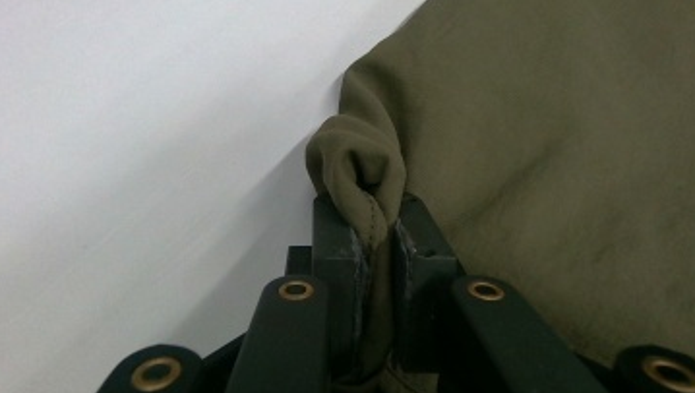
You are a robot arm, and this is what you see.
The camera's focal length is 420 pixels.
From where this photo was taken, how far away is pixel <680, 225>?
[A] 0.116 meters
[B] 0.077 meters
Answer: [A]
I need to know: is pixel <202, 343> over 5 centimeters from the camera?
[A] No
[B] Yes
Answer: [B]
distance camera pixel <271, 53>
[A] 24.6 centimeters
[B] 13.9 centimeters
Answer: [B]
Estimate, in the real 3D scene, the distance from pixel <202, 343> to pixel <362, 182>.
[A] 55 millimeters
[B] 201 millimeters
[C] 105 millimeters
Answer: [A]
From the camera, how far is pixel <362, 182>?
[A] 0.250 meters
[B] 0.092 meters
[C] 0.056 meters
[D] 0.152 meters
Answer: [B]
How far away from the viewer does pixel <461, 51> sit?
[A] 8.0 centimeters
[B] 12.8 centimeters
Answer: [B]
